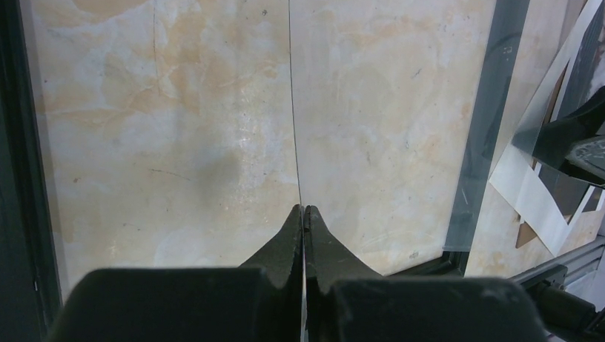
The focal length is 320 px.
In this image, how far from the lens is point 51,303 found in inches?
5.43

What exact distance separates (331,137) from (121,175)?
4.58 inches

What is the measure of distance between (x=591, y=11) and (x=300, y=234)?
434 mm

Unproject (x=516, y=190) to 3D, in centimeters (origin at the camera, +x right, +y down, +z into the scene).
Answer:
(24.2, 2.2, 35.7)

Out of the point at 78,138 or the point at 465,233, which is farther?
the point at 465,233

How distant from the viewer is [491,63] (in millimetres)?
269

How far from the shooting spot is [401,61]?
21.5 cm

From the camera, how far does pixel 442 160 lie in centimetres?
26.9

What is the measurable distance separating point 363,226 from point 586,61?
356 millimetres

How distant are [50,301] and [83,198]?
0.047 meters

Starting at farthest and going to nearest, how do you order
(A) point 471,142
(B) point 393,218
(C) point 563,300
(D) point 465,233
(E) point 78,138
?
(C) point 563,300
(D) point 465,233
(A) point 471,142
(B) point 393,218
(E) point 78,138

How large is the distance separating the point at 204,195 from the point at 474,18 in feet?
0.781

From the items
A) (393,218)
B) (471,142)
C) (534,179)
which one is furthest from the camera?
(534,179)

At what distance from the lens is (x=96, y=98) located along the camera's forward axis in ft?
0.428

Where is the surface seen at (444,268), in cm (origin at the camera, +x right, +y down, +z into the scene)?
(13.9, 9.5, 30.9)

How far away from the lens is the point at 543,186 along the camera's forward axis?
1.293 feet

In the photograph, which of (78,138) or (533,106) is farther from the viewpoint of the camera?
(533,106)

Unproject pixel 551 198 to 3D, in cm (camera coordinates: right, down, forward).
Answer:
(33.1, 3.6, 41.8)

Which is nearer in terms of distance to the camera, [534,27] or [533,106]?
[534,27]

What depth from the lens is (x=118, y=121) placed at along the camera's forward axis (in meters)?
0.137

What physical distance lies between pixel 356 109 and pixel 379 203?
7.7 centimetres

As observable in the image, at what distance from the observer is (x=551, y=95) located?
13.53 inches

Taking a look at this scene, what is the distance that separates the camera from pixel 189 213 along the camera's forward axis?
0.539ft
